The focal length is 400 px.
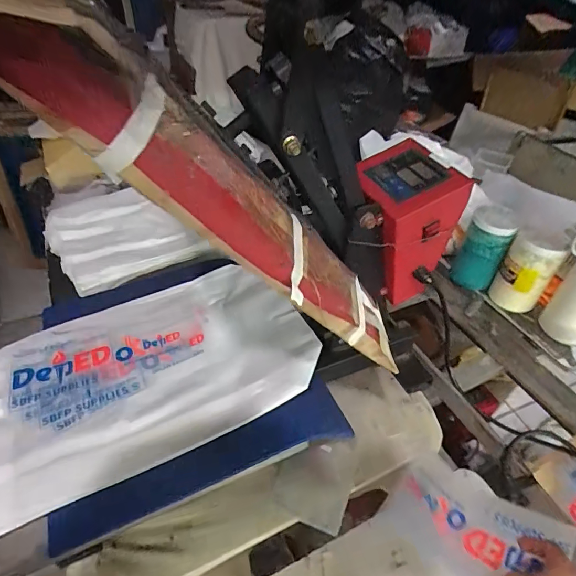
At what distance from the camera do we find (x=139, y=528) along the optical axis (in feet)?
1.739

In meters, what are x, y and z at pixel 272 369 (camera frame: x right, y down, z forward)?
(-0.021, 0.110, 0.542)

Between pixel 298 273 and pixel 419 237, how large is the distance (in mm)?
295

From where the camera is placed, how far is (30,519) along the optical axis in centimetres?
42.4

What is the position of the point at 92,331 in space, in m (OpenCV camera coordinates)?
(-0.295, 0.065, 0.605)

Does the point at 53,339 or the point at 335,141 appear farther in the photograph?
the point at 335,141

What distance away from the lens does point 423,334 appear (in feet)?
3.569

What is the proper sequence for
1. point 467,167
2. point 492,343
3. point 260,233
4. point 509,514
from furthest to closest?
1. point 467,167
2. point 492,343
3. point 509,514
4. point 260,233

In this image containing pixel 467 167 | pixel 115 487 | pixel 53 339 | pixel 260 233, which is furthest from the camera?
pixel 467 167

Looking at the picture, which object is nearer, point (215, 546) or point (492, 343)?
point (215, 546)

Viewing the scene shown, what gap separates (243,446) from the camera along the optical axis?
1.573 ft

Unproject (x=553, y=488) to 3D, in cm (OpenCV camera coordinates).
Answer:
(38.5, 29.1, 58.3)

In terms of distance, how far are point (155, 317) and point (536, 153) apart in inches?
65.73

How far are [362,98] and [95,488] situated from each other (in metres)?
1.093

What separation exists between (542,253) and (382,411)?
428 millimetres

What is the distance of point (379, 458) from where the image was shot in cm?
62.0

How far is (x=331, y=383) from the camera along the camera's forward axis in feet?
2.269

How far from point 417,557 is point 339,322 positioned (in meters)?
0.384

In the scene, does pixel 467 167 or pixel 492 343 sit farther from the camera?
pixel 467 167

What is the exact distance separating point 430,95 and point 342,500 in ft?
7.573

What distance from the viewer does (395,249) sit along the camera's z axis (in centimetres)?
52.2

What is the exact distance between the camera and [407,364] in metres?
0.722

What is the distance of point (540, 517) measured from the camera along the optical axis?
1.575 feet
